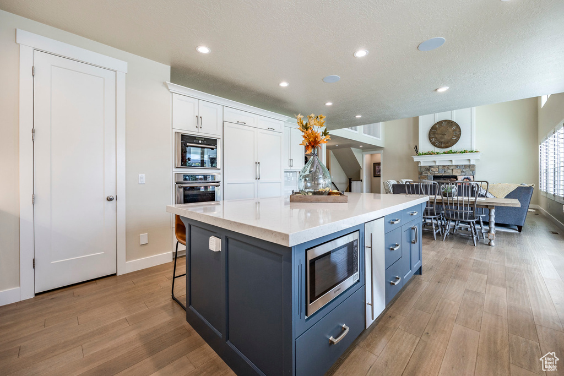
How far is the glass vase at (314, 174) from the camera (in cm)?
177.5
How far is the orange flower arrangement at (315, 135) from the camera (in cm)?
174.5
